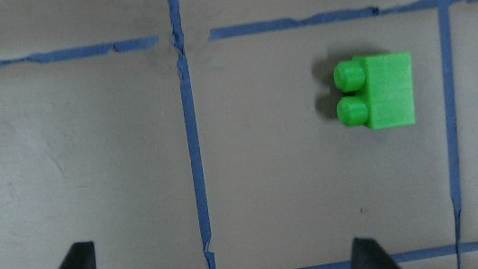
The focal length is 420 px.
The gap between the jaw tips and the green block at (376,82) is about 9.8 in.
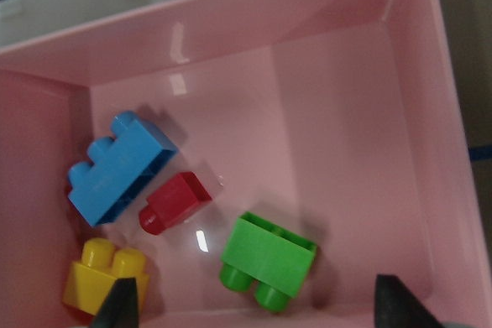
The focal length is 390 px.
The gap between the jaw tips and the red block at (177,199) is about 6.7 in.
